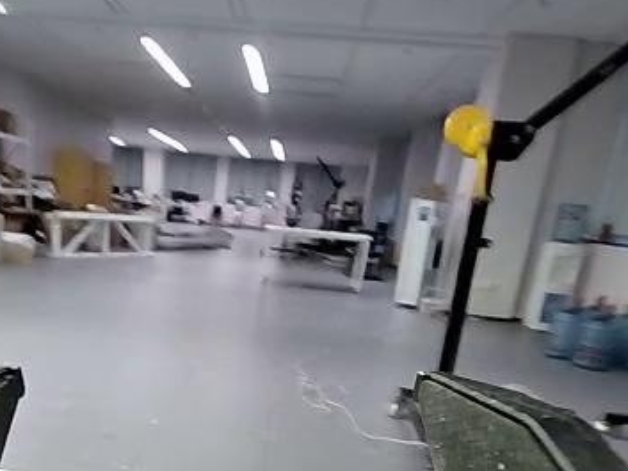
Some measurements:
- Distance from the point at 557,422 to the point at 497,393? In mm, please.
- Around 11 mm
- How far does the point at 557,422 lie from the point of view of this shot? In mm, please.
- Around 68 mm
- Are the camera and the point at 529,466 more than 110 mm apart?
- No
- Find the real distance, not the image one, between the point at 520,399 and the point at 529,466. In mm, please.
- Around 10 mm
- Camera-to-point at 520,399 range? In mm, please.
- Around 74 mm
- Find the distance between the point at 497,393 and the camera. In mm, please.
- Around 78 mm
